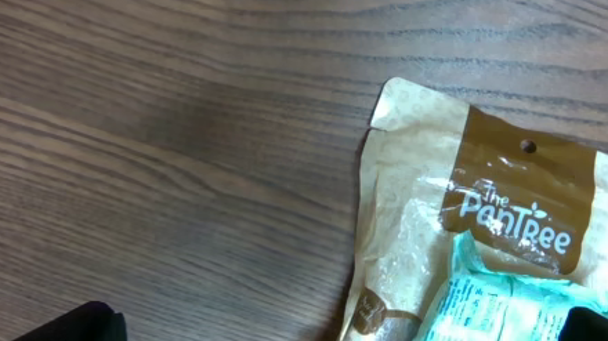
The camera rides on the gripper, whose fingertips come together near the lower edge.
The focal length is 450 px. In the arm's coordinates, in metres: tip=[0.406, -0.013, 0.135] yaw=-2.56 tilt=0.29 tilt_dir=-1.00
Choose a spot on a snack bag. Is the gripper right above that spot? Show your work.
Snack bag: pixel (557, 209)
Going straight down, the gripper lands at: (331, 190)
Offset right in the picture: about 0.107 m
Offset up in the picture: about -0.003 m
Picture right, in the arm's axes = (cos(yaw), sin(yaw)) = (cos(-2.56), sin(-2.56)) = (-0.836, -0.549)
Picture up, in the arm's axes = (-sin(yaw), cos(yaw)) = (0.549, -0.836)
Move = offset right * picture right + offset up * picture up = 0.107 * (-0.836, -0.549) + (-0.003) * (0.549, -0.836) = (-0.091, -0.056) m
New position = tip + move = (0.406, -0.013) + (-0.091, -0.056) = (0.315, -0.069) m
Length of the move = sqrt((-0.091)^2 + (-0.056)^2) = 0.107 m
Lined up (within 0.02 m)? 0.107 >= 0.02, so no
